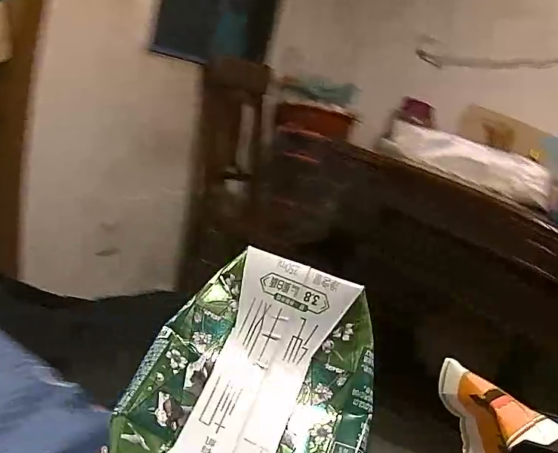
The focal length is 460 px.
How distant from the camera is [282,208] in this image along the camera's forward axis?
1.779 m

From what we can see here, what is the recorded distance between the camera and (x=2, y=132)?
0.913 m

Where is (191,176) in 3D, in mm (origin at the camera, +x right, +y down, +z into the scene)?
(-289, -175, 1521)

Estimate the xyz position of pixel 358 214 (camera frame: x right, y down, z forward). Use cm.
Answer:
(15.5, -2.6, 89.3)

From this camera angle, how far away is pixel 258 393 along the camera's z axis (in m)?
0.129

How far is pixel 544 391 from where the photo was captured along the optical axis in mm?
1158

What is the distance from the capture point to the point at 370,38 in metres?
1.805

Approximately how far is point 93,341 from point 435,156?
1014 millimetres

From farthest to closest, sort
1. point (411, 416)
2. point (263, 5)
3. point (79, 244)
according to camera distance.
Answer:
point (263, 5)
point (79, 244)
point (411, 416)

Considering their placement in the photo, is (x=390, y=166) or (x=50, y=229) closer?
(x=390, y=166)

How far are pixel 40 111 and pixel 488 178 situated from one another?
104.0 centimetres

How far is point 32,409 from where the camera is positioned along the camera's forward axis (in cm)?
36.1

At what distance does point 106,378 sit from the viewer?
81.6 cm

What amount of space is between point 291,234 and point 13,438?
3.926 ft

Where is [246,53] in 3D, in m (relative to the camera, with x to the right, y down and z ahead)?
(-0.112, -0.712, 1.768)

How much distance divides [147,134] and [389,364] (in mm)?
949

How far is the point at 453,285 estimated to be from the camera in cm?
81.6

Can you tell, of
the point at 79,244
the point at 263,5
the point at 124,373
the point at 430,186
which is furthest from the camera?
the point at 263,5

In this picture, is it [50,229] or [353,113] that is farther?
[353,113]

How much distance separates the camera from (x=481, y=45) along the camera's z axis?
161.2 cm

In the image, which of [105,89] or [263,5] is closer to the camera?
[105,89]

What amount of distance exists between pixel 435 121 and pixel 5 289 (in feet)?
5.178

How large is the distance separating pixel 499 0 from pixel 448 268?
1409mm
